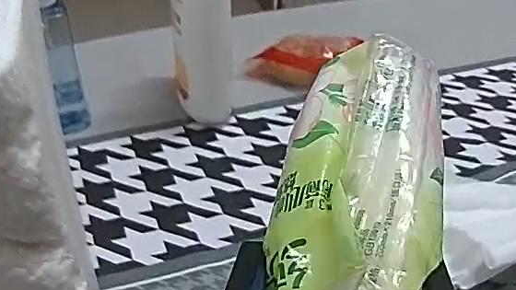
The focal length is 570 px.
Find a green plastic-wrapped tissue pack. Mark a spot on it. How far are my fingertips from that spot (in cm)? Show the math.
Where the fingertips would meet: at (335, 257), depth: about 13.1 cm
Green plastic-wrapped tissue pack: at (356, 227), depth: about 10.0 cm
Forward = object depth - fingertip depth = 10.0 - 13.1 = -3.1 cm
Right of the fingertips: about 0.4 cm
Down from the fingertips: about -1.4 cm
Total distance = sqrt(forward^2 + right^2 + down^2) = sqrt((-3.1)^2 + 0.4^2 + (-1.4)^2) = 3.4 cm
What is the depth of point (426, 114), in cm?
12.2
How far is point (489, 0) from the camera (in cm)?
61.1
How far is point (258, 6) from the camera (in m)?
2.52
